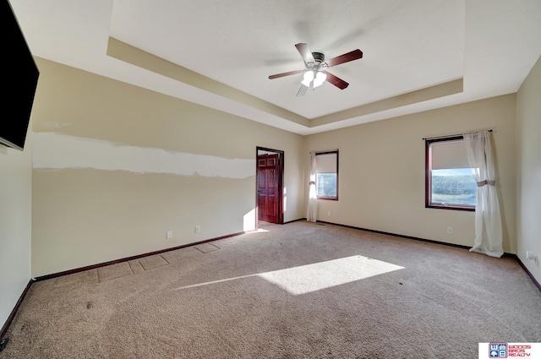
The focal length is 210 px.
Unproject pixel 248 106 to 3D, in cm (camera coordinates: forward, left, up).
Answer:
(407, 43, 144)

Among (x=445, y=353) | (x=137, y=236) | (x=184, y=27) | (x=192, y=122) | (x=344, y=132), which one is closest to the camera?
(x=445, y=353)

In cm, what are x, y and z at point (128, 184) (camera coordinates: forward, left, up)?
(315, 218, -8)

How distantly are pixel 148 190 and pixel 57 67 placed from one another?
6.26 ft

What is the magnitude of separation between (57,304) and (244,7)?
3.46 m

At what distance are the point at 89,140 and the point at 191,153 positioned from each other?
57.3 inches

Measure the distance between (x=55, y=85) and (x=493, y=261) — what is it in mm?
6664

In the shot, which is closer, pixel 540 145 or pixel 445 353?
pixel 445 353

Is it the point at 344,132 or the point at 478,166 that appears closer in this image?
the point at 478,166

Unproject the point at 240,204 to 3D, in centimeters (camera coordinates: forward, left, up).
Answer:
(472, 69, -58)

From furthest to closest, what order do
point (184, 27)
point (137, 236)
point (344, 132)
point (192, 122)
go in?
point (344, 132), point (192, 122), point (137, 236), point (184, 27)

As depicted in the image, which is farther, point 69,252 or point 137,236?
point 137,236

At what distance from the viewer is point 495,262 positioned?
3.12 meters

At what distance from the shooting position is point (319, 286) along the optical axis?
2428mm

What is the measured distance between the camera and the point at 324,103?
4.43 meters

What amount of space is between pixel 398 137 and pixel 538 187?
243 cm

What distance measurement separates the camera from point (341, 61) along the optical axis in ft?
7.93

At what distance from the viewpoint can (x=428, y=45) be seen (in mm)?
2502

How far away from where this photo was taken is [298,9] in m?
2.02

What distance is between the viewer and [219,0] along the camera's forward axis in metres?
1.93

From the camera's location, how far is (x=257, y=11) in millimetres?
2043

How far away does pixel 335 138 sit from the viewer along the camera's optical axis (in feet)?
18.7

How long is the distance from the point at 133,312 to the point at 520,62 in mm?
5141
